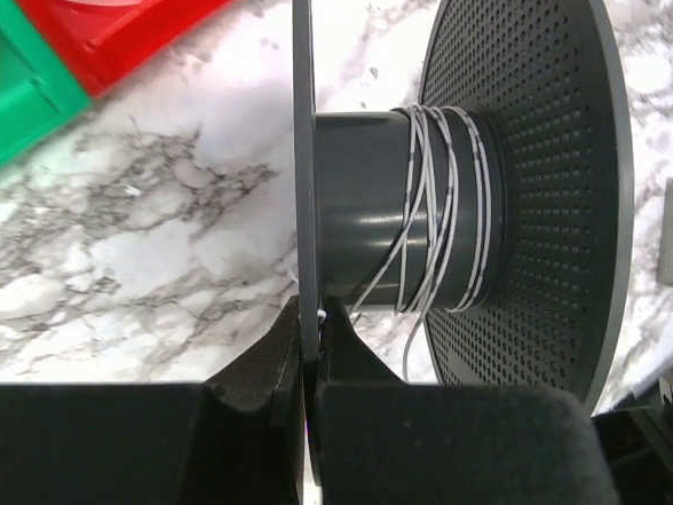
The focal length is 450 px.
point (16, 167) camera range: 24.2 cm
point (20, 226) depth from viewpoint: 24.6 cm
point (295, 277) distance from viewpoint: 31.9 cm
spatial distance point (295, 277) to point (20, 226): 16.7 cm
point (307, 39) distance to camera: 9.4 cm
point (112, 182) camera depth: 26.3 cm
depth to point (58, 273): 25.7 cm
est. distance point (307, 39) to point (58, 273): 23.1 cm
